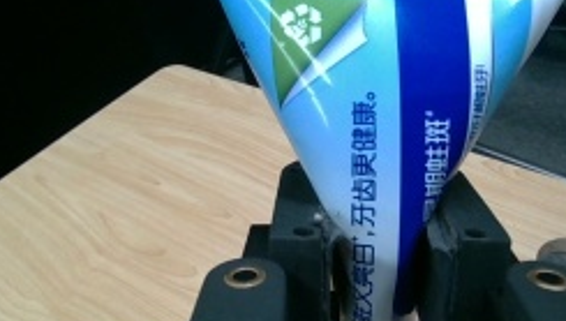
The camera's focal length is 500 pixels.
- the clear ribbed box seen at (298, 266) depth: not in view
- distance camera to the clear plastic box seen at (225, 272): no clear plastic box in this image
